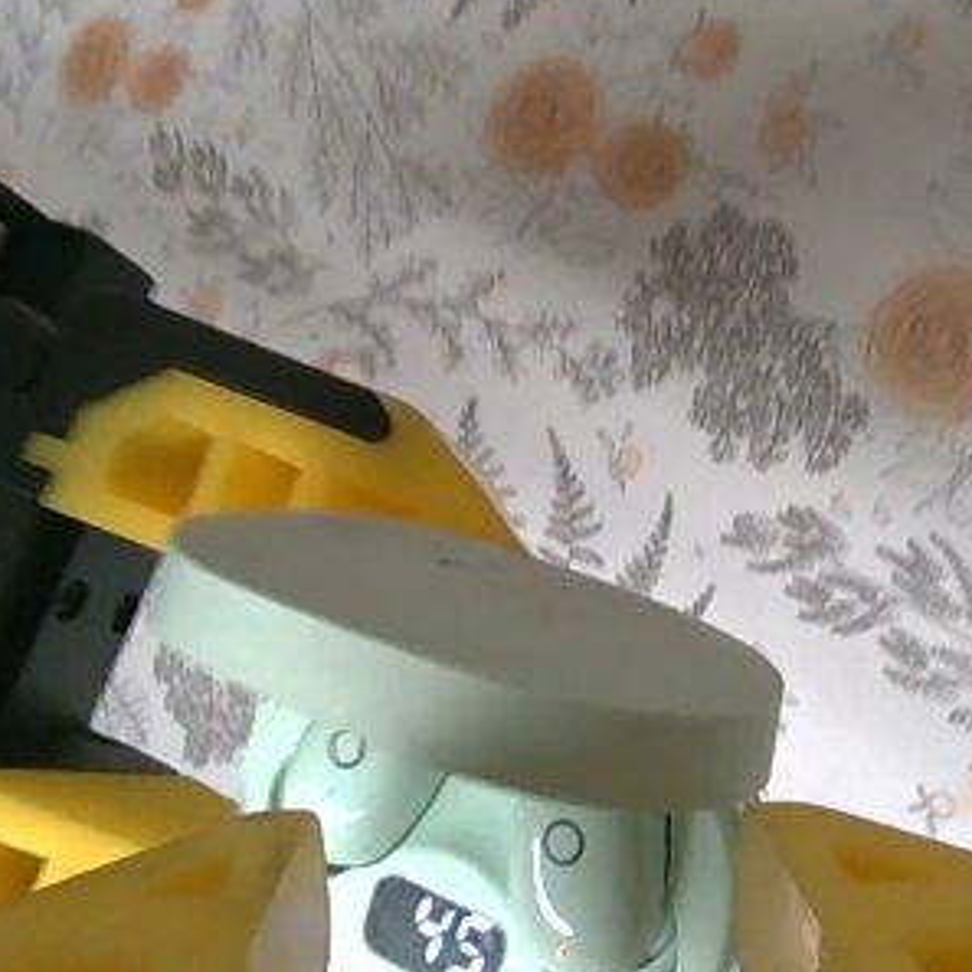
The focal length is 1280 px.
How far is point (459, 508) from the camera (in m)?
0.145
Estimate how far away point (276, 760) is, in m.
0.138
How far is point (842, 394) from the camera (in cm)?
33.7
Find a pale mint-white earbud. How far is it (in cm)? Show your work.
Location: (364, 790)
Endpoints: (285, 769), (408, 830)
Size in pixels = √((408 − 285)² + (830 − 769)²) = 137 px
Actual size ≈ 1.5 cm
Depth = focal length × actual size ÷ size in pixels = 1280 × 1.5 ÷ 137 = 14.0 cm
